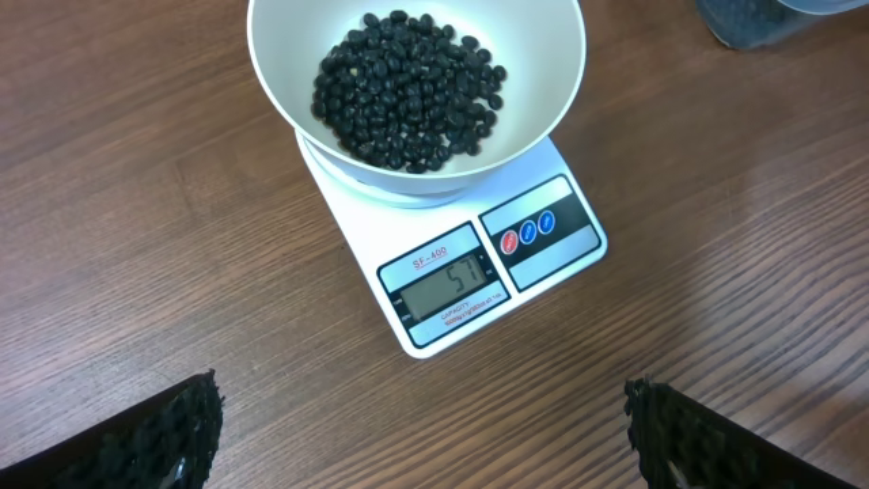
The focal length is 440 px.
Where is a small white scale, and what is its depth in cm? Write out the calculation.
Position in the image: (463, 251)
Edge pixels: (354, 251), (552, 145)
Span in the image = sqrt((552 - 354)**2 + (251 - 145)**2) = 225 px
True span ~ 14.9 cm
Depth = focal length * true span / span in the image = 440 * 14.9 / 225 = 29.1 cm
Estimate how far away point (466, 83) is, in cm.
27.6
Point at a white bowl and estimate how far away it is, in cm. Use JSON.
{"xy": [530, 31], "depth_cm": 26.3}
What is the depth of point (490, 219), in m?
0.281
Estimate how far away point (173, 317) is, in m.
0.269
